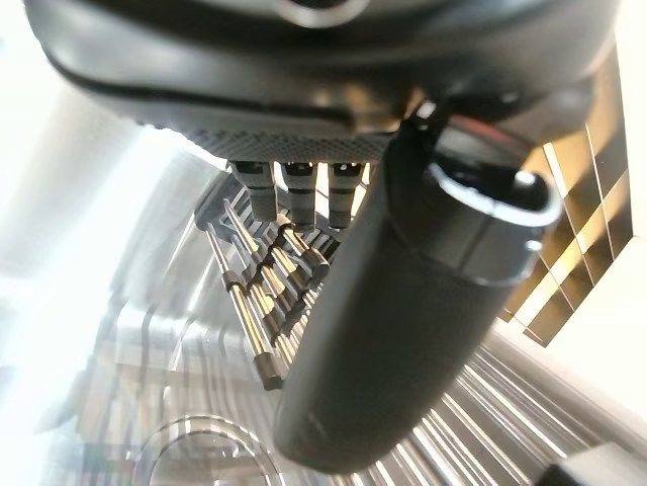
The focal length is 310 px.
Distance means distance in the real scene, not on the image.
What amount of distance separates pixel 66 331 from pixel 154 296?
83mm

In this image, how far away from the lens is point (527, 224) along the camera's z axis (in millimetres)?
47

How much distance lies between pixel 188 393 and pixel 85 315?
0.136 m

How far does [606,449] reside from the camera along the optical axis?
0.357ft

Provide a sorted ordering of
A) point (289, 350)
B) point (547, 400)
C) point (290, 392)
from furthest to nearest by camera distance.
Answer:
1. point (547, 400)
2. point (289, 350)
3. point (290, 392)

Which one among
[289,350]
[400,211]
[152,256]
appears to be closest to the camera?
[400,211]

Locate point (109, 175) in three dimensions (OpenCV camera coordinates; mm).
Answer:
(-214, -74, 291)

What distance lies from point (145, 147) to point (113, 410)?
236mm

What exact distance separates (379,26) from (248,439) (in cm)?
34.7

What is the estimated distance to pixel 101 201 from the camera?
11.75 inches

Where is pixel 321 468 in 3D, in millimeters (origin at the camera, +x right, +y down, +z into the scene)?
(-4, 50, 72)

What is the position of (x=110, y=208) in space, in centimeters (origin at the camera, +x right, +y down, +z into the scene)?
(-22.3, -4.6, 30.4)

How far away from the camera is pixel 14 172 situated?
0.858ft

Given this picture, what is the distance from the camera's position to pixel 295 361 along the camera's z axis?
2.76 inches

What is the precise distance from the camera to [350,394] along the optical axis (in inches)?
2.41

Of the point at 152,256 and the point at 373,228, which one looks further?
the point at 152,256

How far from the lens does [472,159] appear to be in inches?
1.97

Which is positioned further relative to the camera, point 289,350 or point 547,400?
point 547,400

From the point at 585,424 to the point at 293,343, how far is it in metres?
0.225

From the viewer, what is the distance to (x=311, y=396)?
0.211ft

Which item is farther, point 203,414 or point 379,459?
point 203,414

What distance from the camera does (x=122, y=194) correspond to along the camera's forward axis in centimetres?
30.2

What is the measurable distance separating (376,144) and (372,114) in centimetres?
1.0
